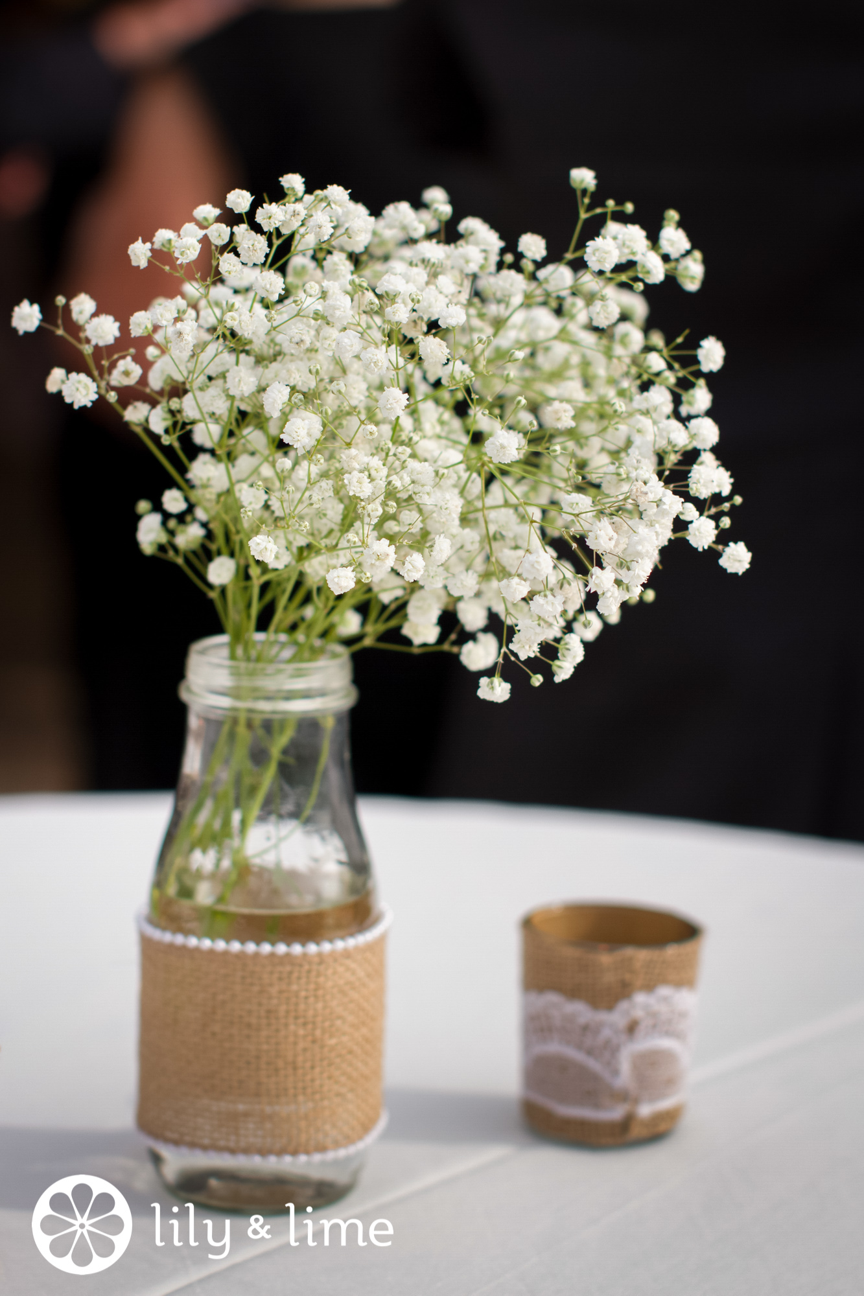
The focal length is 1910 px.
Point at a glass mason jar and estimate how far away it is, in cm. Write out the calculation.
Position in the image: (265, 859)
Opposite edges: (253, 1205), (269, 637)
Size in the image = √((269 - 253)² + (1205 - 637)²) = 568 px
Real size ≈ 14.4 cm
Depth = focal length × real size / size in the image = 1910 × 14.4 / 568 = 48.4 cm
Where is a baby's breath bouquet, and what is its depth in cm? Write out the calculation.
Position in the image: (413, 426)
Opposite edges: (50, 390), (724, 468)
Size in the image = √((724 - 50)² + (468 - 390)²) = 678 px
Real size ≈ 16.2 cm
Depth = focal length × real size / size in the image = 1910 × 16.2 / 678 = 45.6 cm
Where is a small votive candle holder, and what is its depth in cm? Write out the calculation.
Position in the image: (606, 1020)
Opposite edges: (601, 1144), (614, 906)
Size in the image = √((614 - 601)² + (1144 - 906)²) = 238 px
Real size ≈ 6.5 cm
Depth = focal length × real size / size in the image = 1910 × 6.5 / 238 = 52.2 cm
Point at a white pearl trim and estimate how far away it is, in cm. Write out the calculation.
Position in the image: (265, 943)
Opposite edges: (148, 938), (379, 938)
Size in the image = 379 - 148 = 231 px
Real size ≈ 5.9 cm
Depth = focal length × real size / size in the image = 1910 × 5.9 / 231 = 48.8 cm
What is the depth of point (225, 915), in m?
0.482
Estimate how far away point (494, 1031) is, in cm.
59.9
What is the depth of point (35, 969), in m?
0.630
